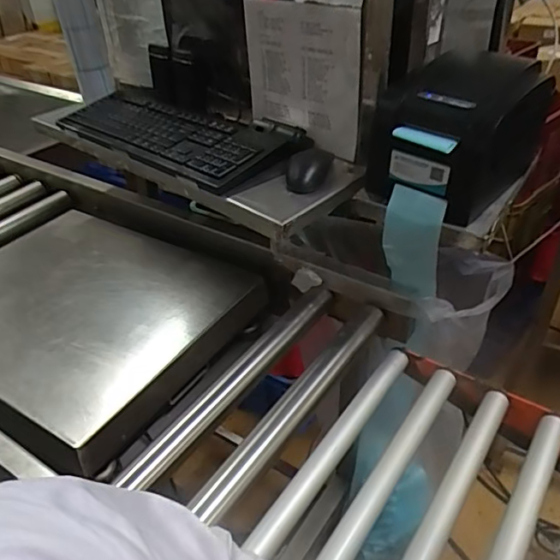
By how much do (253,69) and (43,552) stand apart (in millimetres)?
781

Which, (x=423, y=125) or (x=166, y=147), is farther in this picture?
(x=166, y=147)

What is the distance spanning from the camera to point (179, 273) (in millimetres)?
944

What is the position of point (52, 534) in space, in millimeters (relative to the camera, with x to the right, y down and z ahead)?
(-101, 113, 232)

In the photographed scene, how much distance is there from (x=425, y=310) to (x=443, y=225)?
0.688ft

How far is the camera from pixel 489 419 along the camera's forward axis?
0.664 metres

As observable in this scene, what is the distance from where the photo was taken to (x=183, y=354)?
784 mm

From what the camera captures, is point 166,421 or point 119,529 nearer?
point 119,529

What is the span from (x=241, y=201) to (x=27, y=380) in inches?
15.60

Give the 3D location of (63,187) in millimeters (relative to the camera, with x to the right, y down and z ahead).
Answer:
(-504, -214, 1216)

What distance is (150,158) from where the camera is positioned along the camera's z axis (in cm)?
80.8

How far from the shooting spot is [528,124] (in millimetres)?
650

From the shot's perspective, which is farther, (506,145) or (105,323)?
(105,323)

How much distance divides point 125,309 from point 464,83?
1.997 feet

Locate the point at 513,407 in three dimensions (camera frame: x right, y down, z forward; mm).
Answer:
(315, 172, 706)

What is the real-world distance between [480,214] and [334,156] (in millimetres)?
245

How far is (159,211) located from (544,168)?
1.194m

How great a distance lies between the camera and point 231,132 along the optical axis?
2.745ft

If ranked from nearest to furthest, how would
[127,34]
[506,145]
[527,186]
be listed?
[506,145]
[127,34]
[527,186]

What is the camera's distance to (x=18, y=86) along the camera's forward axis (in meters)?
2.129

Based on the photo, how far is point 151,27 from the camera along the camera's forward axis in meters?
0.929

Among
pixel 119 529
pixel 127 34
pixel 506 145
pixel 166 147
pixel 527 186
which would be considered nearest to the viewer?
pixel 119 529

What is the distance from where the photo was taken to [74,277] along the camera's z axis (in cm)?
94.7
